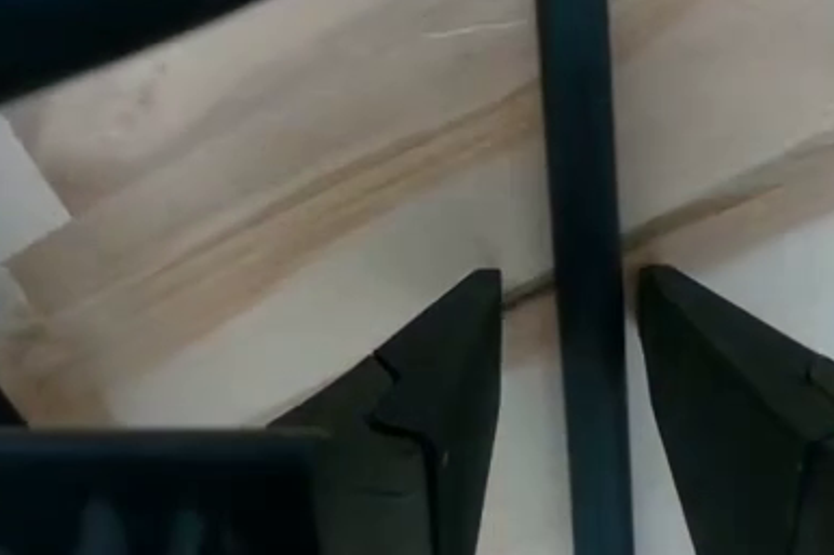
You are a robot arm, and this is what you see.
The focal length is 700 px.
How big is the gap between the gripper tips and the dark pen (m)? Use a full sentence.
The gap between the jaw tips and the dark pen is about 0.022 meters.
